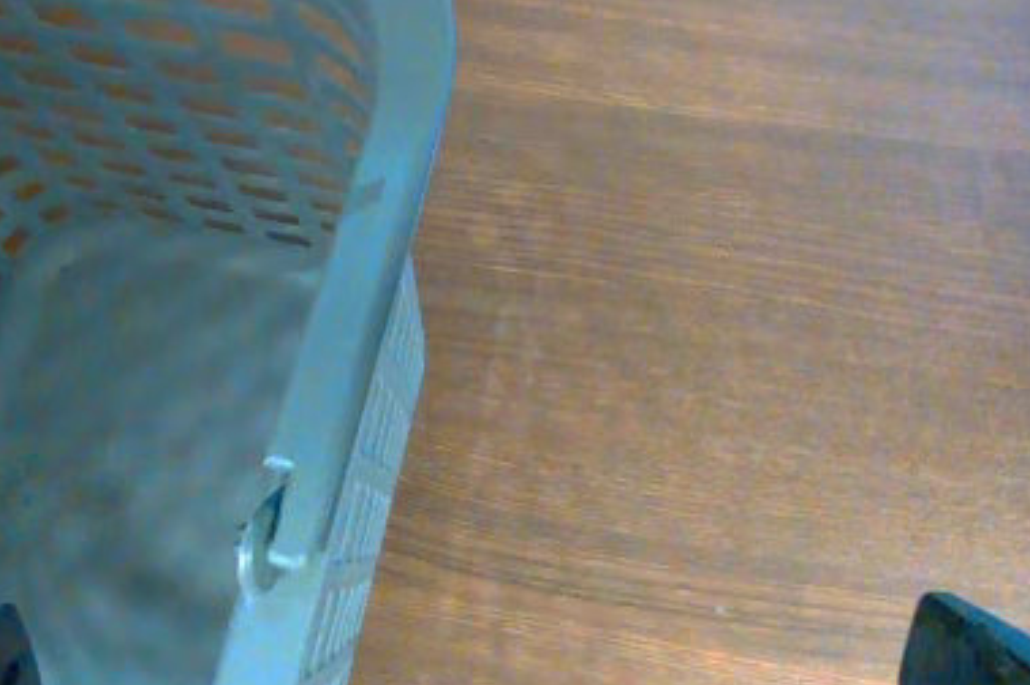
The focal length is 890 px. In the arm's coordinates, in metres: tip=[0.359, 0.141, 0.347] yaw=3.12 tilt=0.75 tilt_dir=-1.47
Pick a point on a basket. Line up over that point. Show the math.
Basket: pixel (28, 85)
Going straight down, the gripper lands at: (554, 605)
Error right in the image ~ -0.202 m
Error up in the image ~ 0.199 m
Image right, in the arm's axes = (cos(yaw), sin(yaw)) = (cos(3.12), sin(3.12)) = (-1.000, 0.022)
Image up, in the arm's axes = (-sin(yaw), cos(yaw)) = (-0.022, -1.000)
Move = error right * image right + error up * image up = -0.202 * (-1.000, 0.022) + 0.199 * (-0.022, -1.000) = (0.198, -0.203) m
New position = tip + move = (0.359, 0.141) + (0.198, -0.203) = (0.557, -0.062) m
Length of the move = sqrt(0.198**2 + (-0.203)**2) = 0.284 m
Lined up before moving (within 0.02 m)? 0.284 >= 0.02, so no
